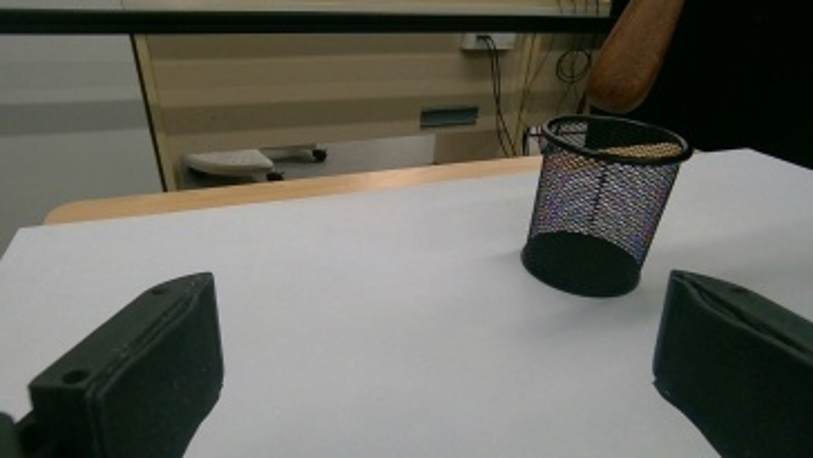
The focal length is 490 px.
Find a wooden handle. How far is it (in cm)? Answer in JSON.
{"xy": [628, 61], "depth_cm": 23.6}
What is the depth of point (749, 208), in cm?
45.7
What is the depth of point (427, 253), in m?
0.37
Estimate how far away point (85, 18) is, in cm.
87.5
